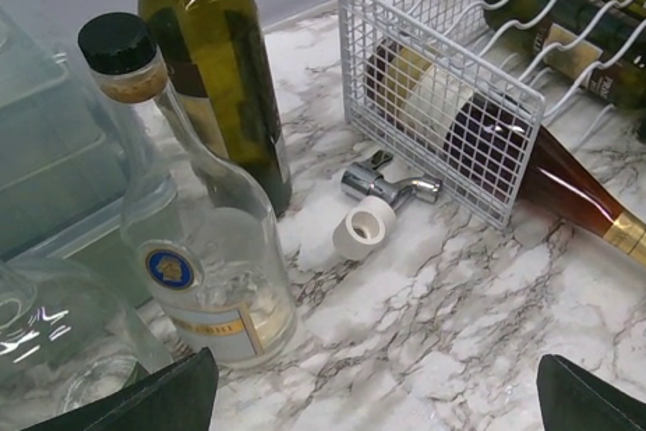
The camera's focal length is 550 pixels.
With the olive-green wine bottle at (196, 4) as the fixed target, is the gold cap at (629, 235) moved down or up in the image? Up
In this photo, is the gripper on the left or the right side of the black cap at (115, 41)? Right
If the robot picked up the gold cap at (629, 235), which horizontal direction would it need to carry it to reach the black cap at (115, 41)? Left
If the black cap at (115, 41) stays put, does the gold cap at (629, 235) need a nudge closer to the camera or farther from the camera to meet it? Closer
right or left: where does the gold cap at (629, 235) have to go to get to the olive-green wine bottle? Left
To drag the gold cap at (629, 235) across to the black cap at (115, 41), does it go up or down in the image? Up
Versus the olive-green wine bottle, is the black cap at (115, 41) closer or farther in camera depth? Closer
